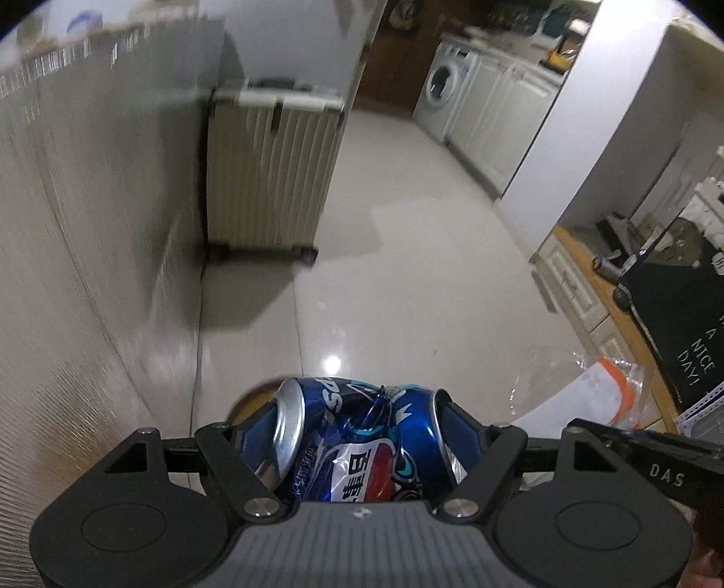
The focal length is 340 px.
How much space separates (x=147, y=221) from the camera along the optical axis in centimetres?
36.7

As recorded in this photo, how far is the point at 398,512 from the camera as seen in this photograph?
60 mm

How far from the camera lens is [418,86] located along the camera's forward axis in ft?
7.956

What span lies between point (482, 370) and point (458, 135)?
1829 millimetres

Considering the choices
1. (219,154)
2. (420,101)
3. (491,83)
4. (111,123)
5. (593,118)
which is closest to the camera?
(111,123)

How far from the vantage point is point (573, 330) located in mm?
1281

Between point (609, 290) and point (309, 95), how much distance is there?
51.46 inches

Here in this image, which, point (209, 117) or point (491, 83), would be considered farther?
point (491, 83)

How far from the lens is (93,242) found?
0.213m

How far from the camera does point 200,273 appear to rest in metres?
0.869

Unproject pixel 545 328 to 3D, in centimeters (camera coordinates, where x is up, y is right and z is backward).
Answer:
(0.6, 74.9, -123.3)

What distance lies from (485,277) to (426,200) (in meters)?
0.541

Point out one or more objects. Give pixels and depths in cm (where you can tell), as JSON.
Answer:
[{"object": "ribbed beige suitcase", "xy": [272, 168], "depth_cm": 78.5}, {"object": "bag", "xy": [588, 398]}, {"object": "pale tiled floor", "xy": [407, 253], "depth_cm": 126.3}, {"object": "washing machine", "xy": [441, 97], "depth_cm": 207.8}, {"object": "hanging tablecloth", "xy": [82, 235], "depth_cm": 18.9}, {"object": "crushed blue soda can", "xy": [358, 434]}]

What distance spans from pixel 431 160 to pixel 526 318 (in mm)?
1298

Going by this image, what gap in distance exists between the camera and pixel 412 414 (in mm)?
125

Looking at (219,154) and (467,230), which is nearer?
(219,154)

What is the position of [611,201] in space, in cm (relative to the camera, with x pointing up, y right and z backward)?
(63.0, 122.4, -122.4)

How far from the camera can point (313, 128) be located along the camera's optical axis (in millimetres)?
713
